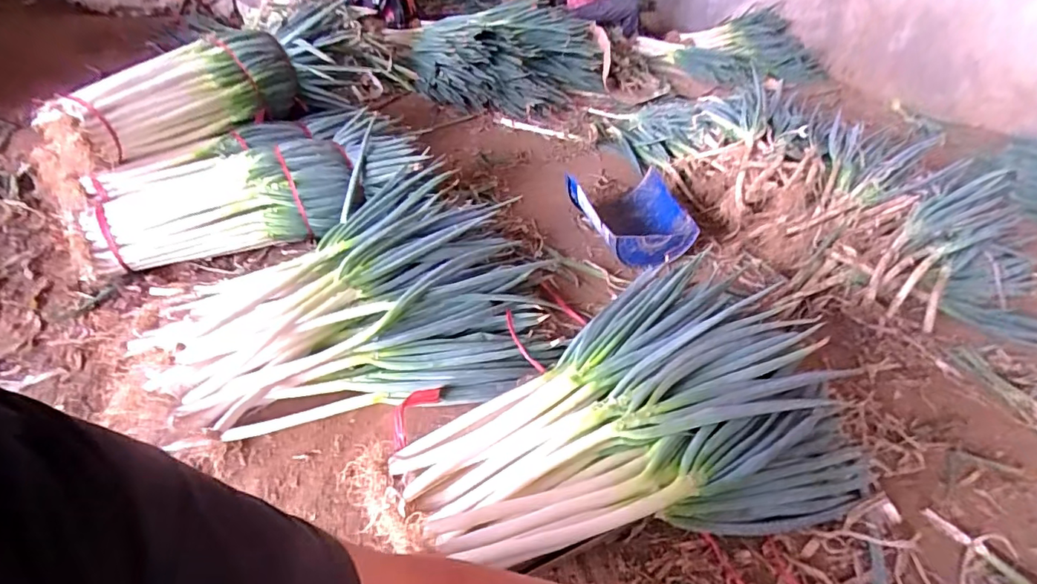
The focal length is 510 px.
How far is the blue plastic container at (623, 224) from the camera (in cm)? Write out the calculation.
Opposite edges: (573, 176), (640, 269)
Physical size ≈ 36.6 cm
Apparent size = √((640 − 573)² + (269 − 176)²) = 115 px
Distance from the camera = focal length × physical size ÷ apparent size = 510 × 36.6 ÷ 115 = 162.3 cm
